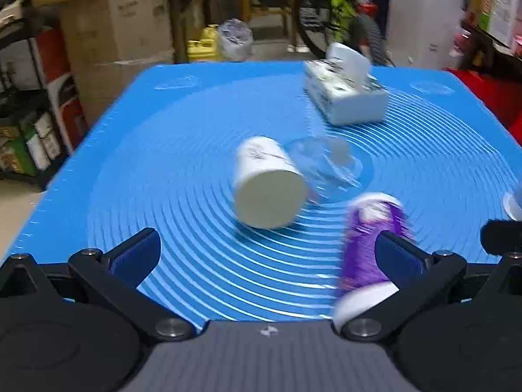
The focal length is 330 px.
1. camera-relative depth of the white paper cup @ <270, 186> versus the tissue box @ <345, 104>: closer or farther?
closer
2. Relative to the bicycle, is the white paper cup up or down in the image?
down
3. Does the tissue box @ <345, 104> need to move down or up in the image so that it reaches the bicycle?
up
